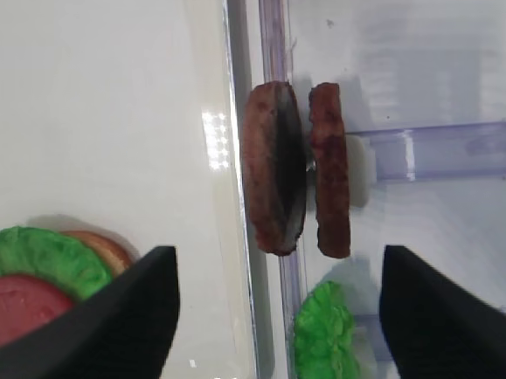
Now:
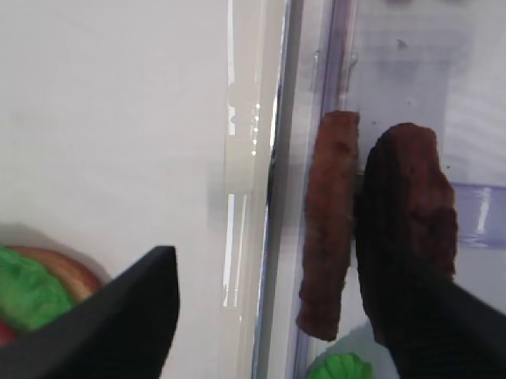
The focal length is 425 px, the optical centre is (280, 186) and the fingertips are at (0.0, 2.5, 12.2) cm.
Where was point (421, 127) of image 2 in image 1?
[331, 84]
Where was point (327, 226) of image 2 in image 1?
[253, 162]
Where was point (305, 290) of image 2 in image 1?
[250, 215]
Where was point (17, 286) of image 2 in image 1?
[62, 258]
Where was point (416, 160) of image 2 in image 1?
[318, 106]
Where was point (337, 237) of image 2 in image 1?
[261, 170]
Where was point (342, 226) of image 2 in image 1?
[263, 161]
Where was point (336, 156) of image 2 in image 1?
[258, 112]
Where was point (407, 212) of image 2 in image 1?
[310, 144]
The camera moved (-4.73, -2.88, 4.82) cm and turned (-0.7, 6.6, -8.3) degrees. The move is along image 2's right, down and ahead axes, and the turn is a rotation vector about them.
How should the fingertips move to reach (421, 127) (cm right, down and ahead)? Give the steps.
Same point in image 1: (331, 84)
Lens distortion: small
With the camera's turn undone = (331, 84) rotated by (0.7, -6.6, 8.3) degrees = (296, 84)
Disparity in x = 296 - 421 = -125 px
Pixels from centre = 296 - 280 = 16 px
Depth = (focal length · move right - pixels from centre · move ahead) / disparity = (425 · (-4.73) - 16 · 4.82) / (-125) = (-2010.25 - 77.12) / (-125) = -2087.37 / (-125) = 16.7 cm
Right of the camera = (x - centre x) · depth / focal length = (421 - 280) · 16.7 / 425 = 5.5 cm
Down from the camera = (y - centre y) · depth / focal length = (127 - 186) · 16.7 / 425 = -2.3 cm
Offset = (right, down, depth) - fingertips = (5.5, -2.3, 16.7) - (0.0, 2.5, 12.2) = (5.5, -4.8, 4.5) cm
Between the fingers? no
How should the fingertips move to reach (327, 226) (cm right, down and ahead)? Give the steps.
Same point in image 1: (253, 162)
Lens distortion: small
With the camera's turn undone = (253, 162) rotated by (0.7, -6.6, 8.3) degrees = (208, 149)
Disparity in x = 208 - 327 = -119 px
Pixels from centre = 208 - 280 = -72 px
Depth = (focal length · move right - pixels from centre · move ahead) / disparity = (425 · (-4.73) - (-72) · 4.82) / (-119) = (-2010.25 - (-347.04)) / (-119) = -1663.21 / (-119) = 14.0 cm
Right of the camera = (x - centre x) · depth / focal length = (327 - 280) · 14.0 / 425 = 1.5 cm
Down from the camera = (y - centre y) · depth / focal length = (226 - 186) · 14.0 / 425 = 1.3 cm
Offset = (right, down, depth) - fingertips = (1.5, 1.3, 14.0) - (0.0, 2.5, 12.2) = (1.5, -1.2, 1.8) cm
Between the fingers? no
